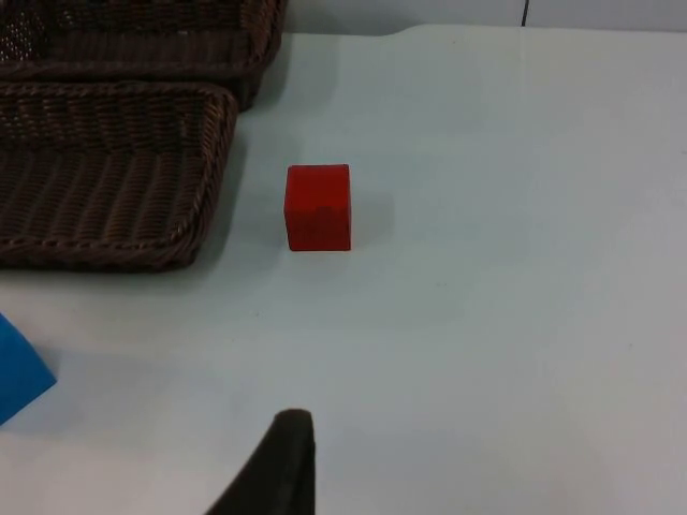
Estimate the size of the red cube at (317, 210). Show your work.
Real size ≈ 6.6 cm
Endpoints: (317, 165), (317, 250)
Size in the image = 250 − 165 = 85 px
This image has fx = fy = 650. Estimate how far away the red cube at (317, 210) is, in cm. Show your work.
Distance = focal length × real size / size in the image = 650 × 6.6 / 85 = 50.5 cm
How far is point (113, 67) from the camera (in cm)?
57.1
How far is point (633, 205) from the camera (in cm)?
53.9
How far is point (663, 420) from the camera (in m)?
0.416
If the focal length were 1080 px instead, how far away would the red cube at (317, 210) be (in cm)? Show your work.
Distance = focal length × real size / size in the image = 1080 × 6.6 / 85 = 83.9 cm
